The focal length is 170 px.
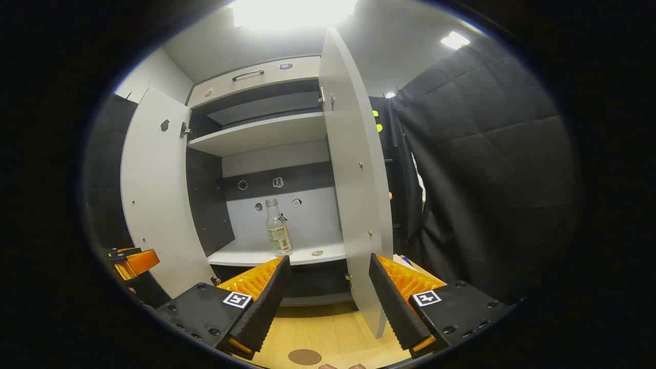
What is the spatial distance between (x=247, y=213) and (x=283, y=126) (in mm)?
498

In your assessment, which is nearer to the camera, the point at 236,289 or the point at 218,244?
the point at 236,289

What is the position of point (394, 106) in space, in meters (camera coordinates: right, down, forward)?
(0.530, -0.740, 1.080)

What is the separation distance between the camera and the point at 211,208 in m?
0.54

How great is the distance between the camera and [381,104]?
3.779 ft

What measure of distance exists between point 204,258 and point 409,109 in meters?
1.46

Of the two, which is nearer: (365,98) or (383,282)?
(383,282)

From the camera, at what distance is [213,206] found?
0.56 m

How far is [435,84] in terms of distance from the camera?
0.61 meters

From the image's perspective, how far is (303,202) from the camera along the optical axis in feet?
2.38

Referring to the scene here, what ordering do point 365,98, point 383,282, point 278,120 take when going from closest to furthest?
point 383,282, point 365,98, point 278,120

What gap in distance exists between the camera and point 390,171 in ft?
3.38

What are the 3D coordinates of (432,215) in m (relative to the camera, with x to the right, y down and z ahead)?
(0.681, 0.203, 0.899)

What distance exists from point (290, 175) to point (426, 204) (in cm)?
89.2

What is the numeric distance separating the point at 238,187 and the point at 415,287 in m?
0.80

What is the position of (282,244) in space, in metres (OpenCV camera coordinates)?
(-0.154, 0.212, 0.498)

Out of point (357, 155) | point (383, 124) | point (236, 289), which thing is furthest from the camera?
point (383, 124)

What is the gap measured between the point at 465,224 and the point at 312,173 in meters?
0.84

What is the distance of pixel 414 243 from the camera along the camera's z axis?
957 mm

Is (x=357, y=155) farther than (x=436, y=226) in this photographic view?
No

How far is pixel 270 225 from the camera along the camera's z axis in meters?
0.50

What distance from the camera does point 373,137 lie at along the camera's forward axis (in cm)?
16.0

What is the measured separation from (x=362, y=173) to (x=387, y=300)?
16.0 centimetres
